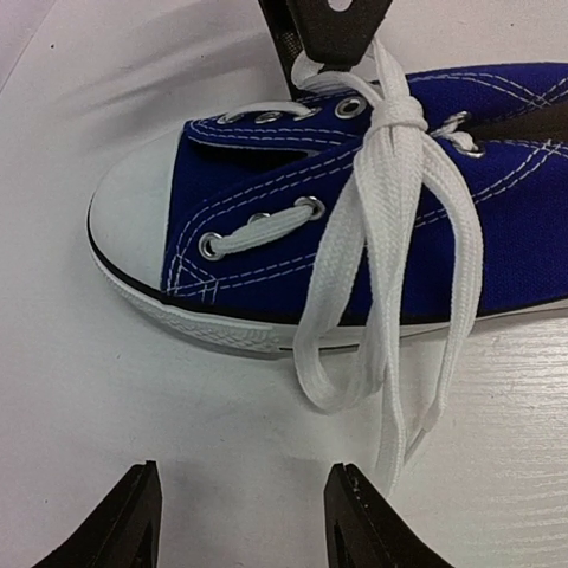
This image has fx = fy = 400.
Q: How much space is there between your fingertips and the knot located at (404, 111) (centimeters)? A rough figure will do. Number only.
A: 10
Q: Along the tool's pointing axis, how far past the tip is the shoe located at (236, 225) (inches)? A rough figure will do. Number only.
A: 2
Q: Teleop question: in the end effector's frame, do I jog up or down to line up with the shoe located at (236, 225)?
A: up
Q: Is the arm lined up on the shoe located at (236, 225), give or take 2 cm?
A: no
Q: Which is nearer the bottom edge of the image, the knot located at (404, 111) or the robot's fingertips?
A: the robot's fingertips
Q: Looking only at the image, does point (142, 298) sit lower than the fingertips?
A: no
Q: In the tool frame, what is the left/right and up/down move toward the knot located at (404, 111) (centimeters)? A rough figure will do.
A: 4 to the right, 9 up
